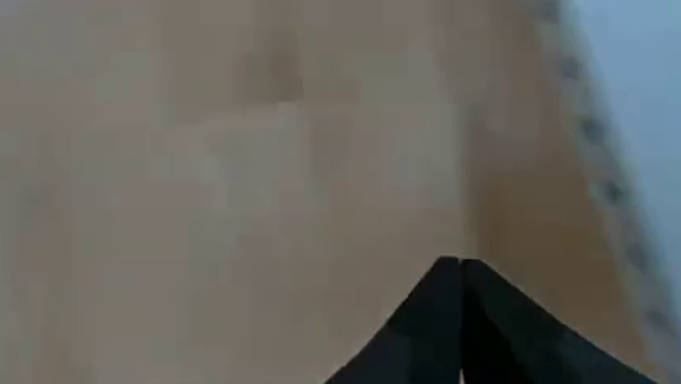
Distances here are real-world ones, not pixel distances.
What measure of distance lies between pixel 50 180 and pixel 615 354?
190mm

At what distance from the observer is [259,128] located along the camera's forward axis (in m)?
0.169

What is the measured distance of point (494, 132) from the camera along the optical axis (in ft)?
0.472

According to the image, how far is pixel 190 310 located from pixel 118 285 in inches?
1.09

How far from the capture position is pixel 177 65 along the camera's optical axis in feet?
0.587

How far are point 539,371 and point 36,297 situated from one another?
189 mm

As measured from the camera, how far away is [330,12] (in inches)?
6.33

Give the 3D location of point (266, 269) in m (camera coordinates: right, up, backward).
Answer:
(-0.022, -0.024, -0.167)

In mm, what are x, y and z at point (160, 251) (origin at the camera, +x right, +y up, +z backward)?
(-58, -19, -180)

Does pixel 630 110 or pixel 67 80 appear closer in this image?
pixel 630 110

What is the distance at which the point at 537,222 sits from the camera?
0.140 metres

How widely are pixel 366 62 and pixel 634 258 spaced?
0.308ft

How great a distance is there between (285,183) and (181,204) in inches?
1.45

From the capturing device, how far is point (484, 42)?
0.475ft

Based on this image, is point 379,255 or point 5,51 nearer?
point 379,255

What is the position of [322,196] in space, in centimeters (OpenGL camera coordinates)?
(-0.5, -0.1, -16.1)

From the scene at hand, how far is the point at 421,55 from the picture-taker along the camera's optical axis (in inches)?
5.95

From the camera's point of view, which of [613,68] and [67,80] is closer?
[613,68]

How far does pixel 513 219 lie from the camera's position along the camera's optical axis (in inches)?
5.58

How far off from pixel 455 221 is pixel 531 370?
0.291 ft

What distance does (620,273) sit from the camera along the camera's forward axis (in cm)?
13.3
